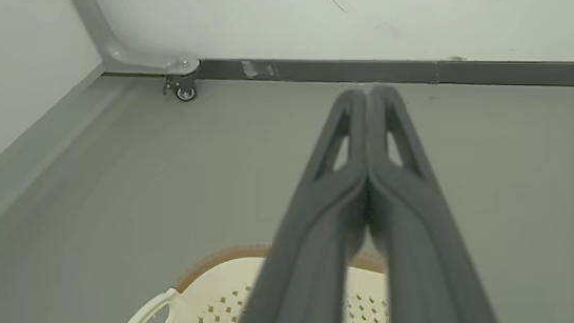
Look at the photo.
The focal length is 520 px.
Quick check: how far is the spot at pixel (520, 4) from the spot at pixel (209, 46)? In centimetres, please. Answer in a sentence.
The spot at pixel (520, 4) and the spot at pixel (209, 46) are 47.2 centimetres apart.
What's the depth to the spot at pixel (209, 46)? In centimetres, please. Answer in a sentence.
Seen from the camera, the spot at pixel (209, 46) lies at a depth of 84.0 centimetres.
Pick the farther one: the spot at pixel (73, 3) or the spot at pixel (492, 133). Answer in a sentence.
From the camera's viewpoint, the farther of the spot at pixel (73, 3) and the spot at pixel (492, 133) is the spot at pixel (73, 3).
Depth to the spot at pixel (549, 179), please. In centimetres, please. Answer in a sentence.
Along the camera's viewing axis, the spot at pixel (549, 179) is 61.5 centimetres out.
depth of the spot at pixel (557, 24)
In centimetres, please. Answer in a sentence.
The camera's distance to the spot at pixel (557, 24) comes out to 67.7 centimetres.
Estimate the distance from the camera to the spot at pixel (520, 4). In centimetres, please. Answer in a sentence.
The picture puts the spot at pixel (520, 4) at a depth of 67.4 centimetres.
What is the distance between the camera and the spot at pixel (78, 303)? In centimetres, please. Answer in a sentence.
The distance between the lens and the spot at pixel (78, 303) is 65.3 centimetres.
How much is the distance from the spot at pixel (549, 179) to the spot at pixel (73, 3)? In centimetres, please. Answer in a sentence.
The vector from the spot at pixel (549, 179) to the spot at pixel (73, 3) has a length of 78.4 centimetres.
